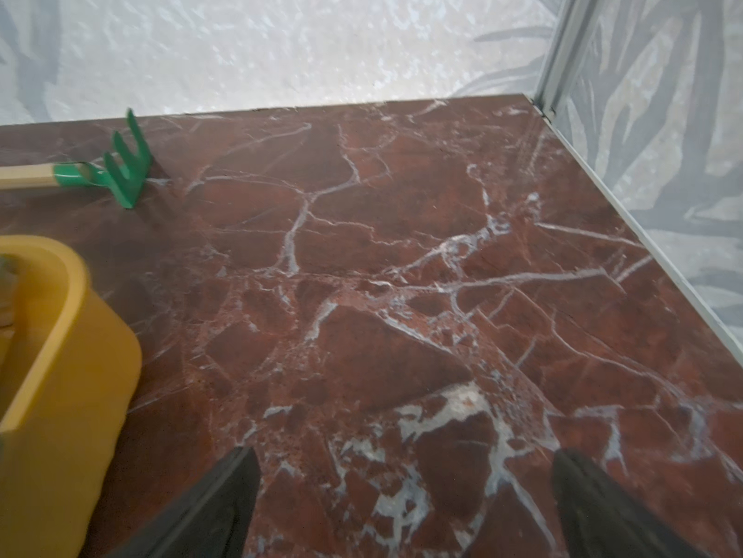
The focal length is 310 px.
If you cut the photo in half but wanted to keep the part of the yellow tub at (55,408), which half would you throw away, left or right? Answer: right
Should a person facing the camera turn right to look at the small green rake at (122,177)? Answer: yes
